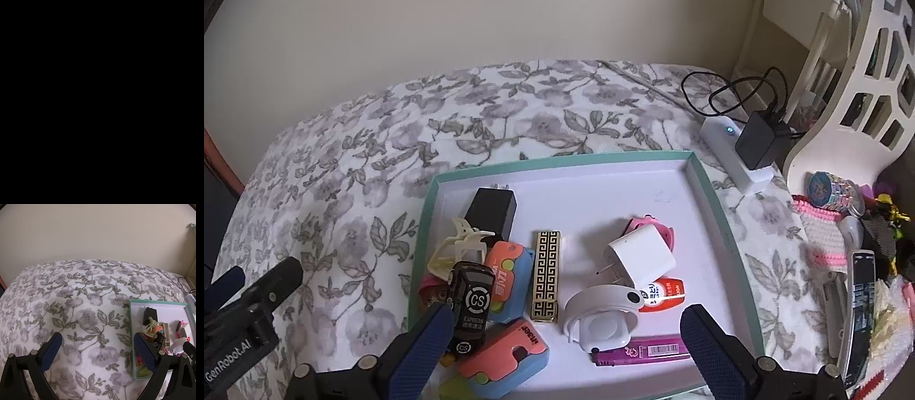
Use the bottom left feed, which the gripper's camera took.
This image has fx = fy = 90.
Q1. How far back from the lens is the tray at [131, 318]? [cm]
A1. Roughly 24.4 cm.

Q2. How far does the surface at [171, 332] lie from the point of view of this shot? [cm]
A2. 22.2 cm from the camera.

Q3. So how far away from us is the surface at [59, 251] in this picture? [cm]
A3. Around 51.0 cm.

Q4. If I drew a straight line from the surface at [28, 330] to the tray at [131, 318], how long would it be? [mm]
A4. Looks like 345 mm.

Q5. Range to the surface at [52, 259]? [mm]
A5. Close to 556 mm.

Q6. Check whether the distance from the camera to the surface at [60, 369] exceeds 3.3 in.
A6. yes

